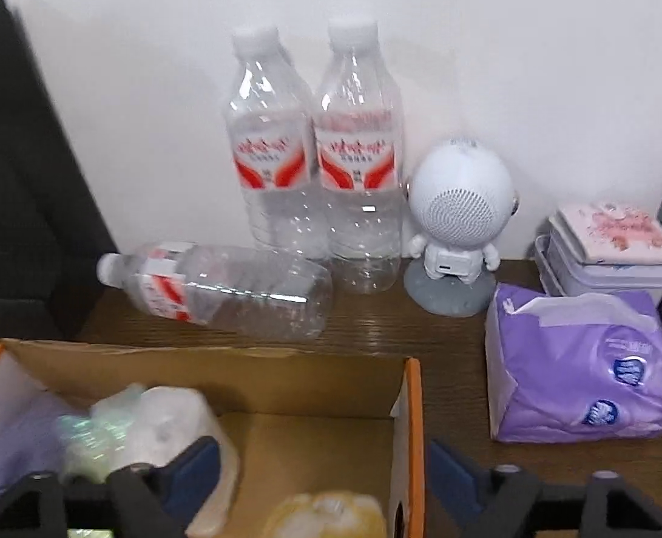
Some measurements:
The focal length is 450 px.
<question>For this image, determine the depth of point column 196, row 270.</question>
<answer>13.7 inches.</answer>
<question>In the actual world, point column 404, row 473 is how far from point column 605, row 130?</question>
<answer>12.3 inches.</answer>
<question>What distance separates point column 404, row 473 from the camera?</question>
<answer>8.4 inches.</answer>
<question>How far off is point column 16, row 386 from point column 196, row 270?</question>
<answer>7.4 inches.</answer>
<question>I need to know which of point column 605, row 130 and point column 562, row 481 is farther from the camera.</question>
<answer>Point column 605, row 130.</answer>
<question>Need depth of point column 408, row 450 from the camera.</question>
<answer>8.3 inches.</answer>
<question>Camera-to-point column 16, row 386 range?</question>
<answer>11.9 inches.</answer>
